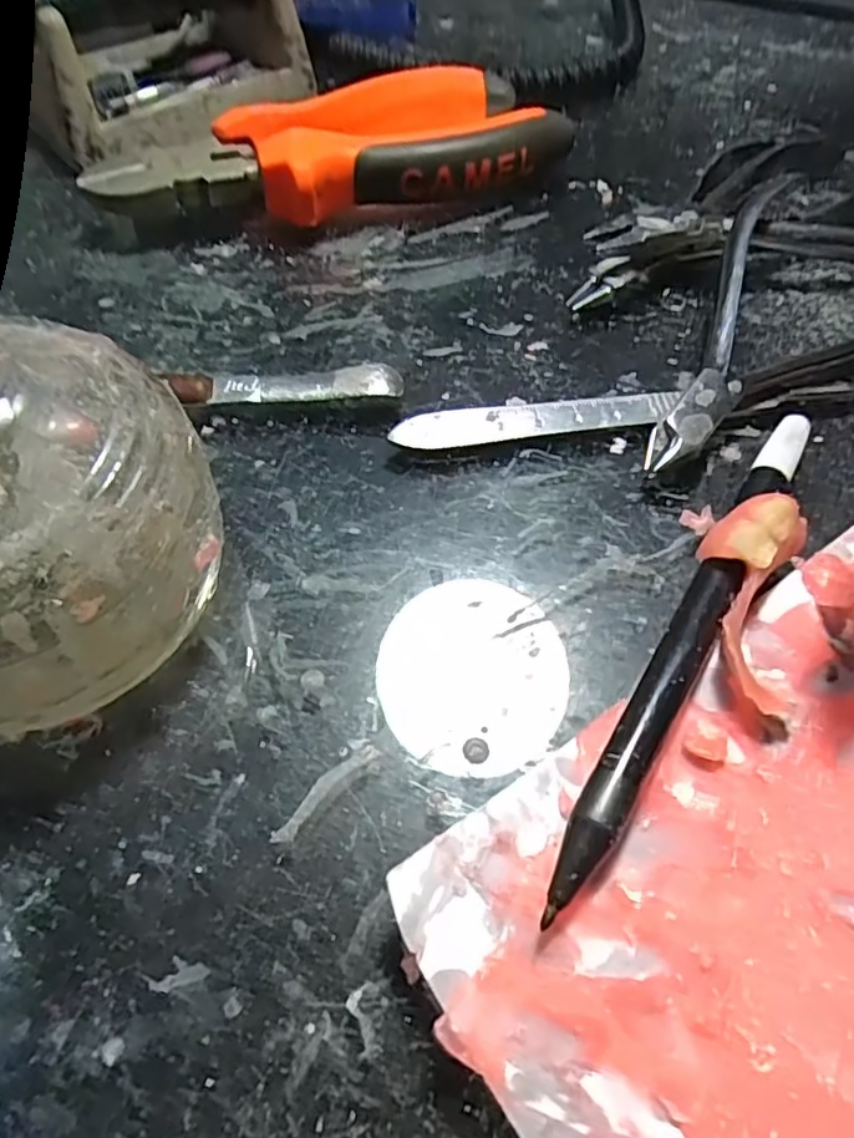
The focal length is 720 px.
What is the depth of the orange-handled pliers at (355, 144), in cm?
24.2
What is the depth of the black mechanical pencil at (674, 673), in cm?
14.8
